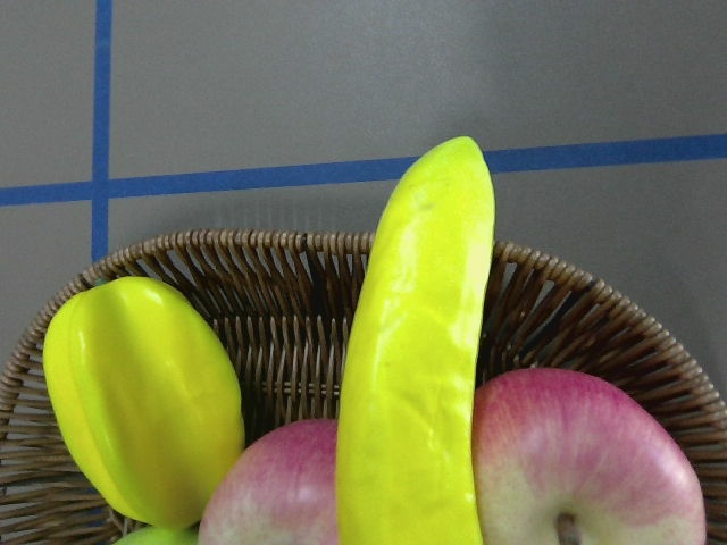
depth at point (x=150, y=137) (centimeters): 27.3
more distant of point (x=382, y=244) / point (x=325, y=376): point (x=325, y=376)
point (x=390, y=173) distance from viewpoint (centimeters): 24.6
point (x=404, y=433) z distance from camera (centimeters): 13.7
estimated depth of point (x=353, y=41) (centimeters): 25.2
